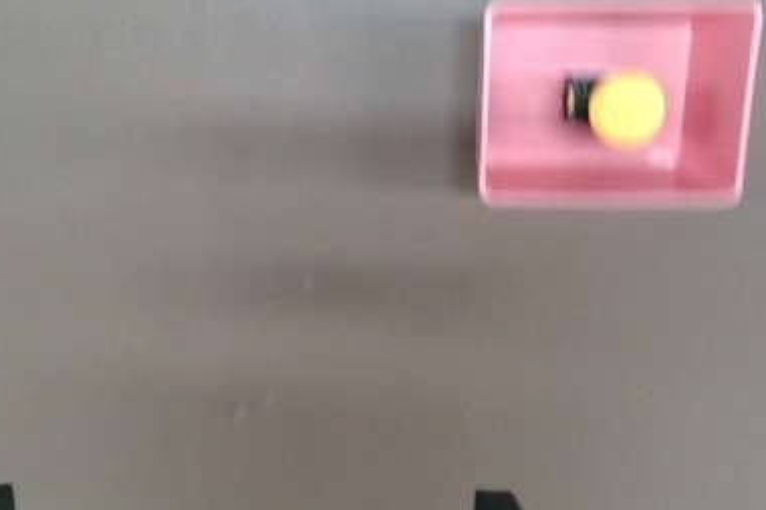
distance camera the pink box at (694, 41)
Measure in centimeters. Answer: 47.2 cm
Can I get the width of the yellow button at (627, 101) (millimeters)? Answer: 38 mm
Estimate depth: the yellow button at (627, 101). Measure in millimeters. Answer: 409 mm
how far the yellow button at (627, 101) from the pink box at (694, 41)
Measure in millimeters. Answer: 103 mm
